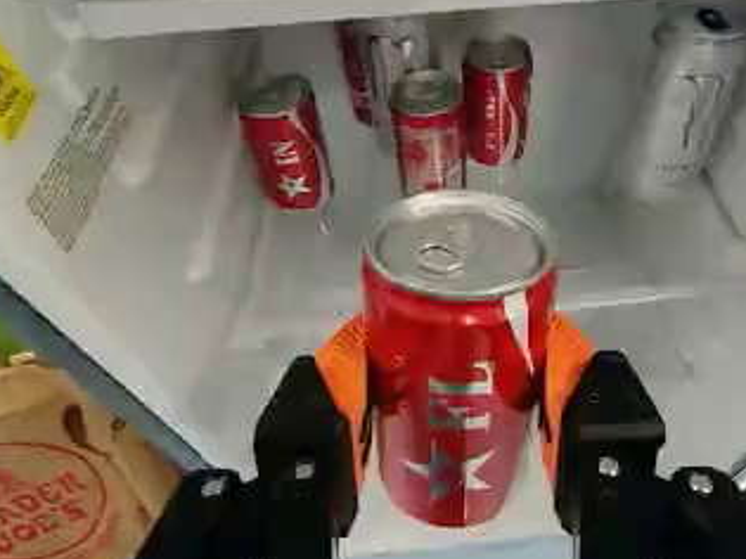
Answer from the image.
Can I get the width of the silver can at [687, 100] (mm)? Digits only.
63

How far off is the paper bag at [5, 486] from whoever took this picture (mm)? Digits only.
539

depth from camera for the silver can at [687, 100]
Report lengths in mm. Digits only.
411

How long is the silver can at [687, 100] in actual size (mm)? Digits only.
157

